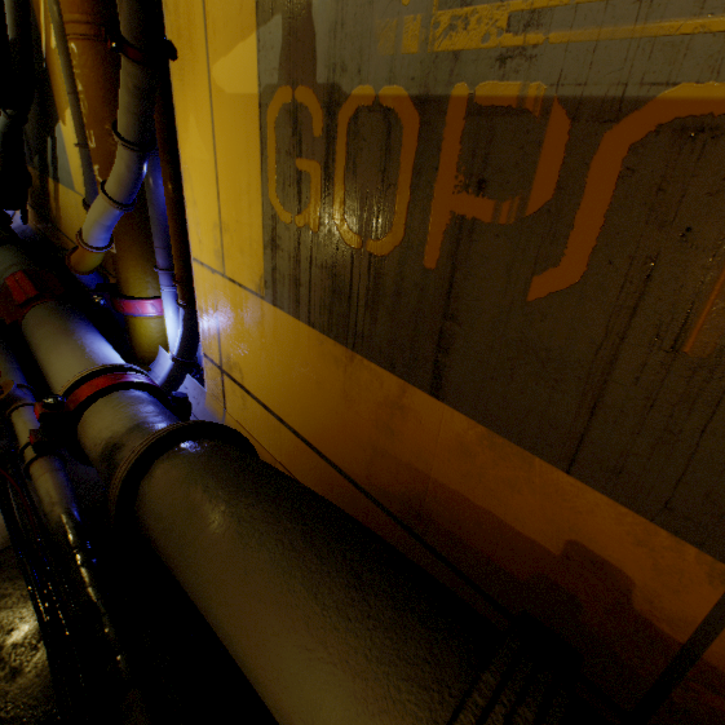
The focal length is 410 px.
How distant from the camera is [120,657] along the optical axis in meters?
2.53

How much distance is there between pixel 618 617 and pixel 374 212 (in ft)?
7.22

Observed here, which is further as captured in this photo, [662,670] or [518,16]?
[662,670]

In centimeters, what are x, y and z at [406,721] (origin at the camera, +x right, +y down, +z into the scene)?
(13, 103, 122)

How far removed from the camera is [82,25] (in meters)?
3.94

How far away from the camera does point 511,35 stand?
1.44m

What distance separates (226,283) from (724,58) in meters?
3.38

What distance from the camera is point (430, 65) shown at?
1.70 meters

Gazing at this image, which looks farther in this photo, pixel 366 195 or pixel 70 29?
pixel 70 29

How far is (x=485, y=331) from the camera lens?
188 cm

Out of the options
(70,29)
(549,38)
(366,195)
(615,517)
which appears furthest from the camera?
(70,29)

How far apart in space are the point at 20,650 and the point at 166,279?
3618 mm

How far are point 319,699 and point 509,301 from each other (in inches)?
62.6

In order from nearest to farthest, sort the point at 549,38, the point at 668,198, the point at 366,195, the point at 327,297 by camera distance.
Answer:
the point at 668,198 < the point at 549,38 < the point at 366,195 < the point at 327,297

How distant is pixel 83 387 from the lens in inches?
156

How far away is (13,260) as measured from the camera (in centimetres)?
710

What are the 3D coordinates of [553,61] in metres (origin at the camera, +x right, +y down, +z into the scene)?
(0.66, -1.03, 1.37)

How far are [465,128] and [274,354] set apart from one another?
7.40 ft

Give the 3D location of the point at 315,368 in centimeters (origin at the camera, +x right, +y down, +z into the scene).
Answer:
(-34, 4, 300)

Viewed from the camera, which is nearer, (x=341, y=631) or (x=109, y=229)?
(x=341, y=631)

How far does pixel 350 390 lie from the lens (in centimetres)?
277

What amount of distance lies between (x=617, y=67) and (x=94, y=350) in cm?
519

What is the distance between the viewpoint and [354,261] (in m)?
2.38
